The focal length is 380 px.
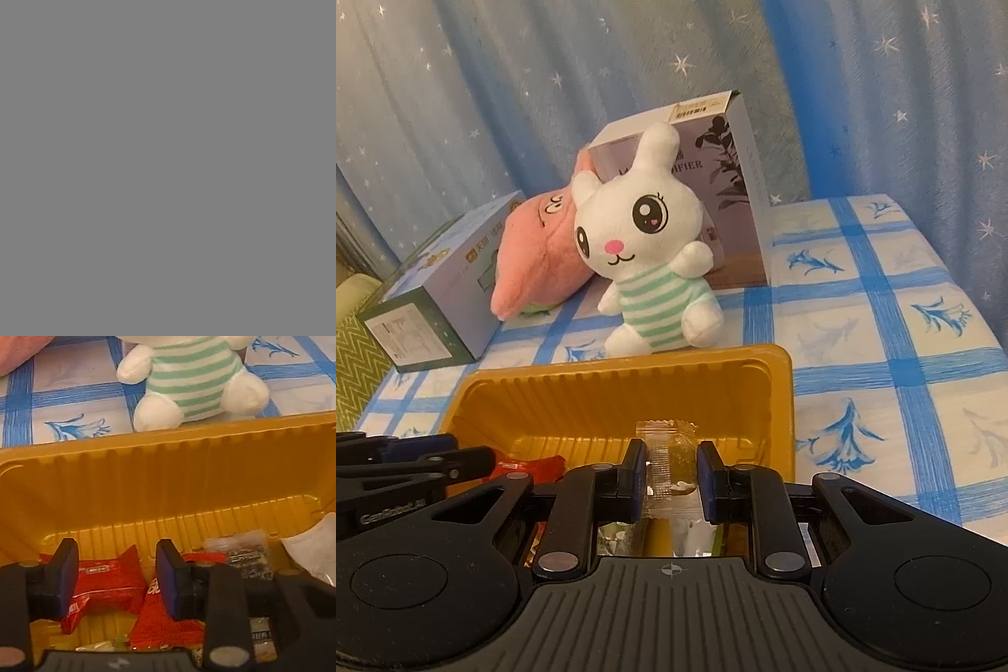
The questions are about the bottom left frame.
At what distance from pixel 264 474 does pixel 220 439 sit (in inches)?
2.06

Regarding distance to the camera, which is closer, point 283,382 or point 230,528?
point 230,528

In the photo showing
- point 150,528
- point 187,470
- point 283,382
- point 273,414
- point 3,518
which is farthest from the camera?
point 283,382

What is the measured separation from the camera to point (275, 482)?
0.282 m

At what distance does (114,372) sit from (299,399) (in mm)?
197

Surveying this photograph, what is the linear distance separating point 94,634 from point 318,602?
0.173 meters

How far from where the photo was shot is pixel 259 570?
238 mm

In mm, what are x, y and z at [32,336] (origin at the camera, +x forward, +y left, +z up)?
(327, 128, 160)

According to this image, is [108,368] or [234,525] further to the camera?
[108,368]

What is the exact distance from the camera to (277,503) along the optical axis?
29.3cm

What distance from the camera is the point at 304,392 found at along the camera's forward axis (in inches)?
14.93

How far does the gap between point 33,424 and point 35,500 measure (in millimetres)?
121

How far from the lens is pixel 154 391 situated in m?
0.304

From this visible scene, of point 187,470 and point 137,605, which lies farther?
point 187,470

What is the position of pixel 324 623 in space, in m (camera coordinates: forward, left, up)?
(0.072, -0.033, -0.025)

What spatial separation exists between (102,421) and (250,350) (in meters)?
0.209

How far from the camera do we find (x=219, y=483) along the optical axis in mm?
267

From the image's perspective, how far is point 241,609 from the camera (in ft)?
0.270

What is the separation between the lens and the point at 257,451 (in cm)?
25.4

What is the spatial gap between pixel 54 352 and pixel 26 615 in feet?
1.273

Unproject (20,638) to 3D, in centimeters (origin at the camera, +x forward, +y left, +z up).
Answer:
(6.7, 2.7, -2.7)

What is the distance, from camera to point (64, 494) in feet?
0.791

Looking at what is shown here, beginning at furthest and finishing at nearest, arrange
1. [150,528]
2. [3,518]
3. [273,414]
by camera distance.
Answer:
[273,414] → [150,528] → [3,518]
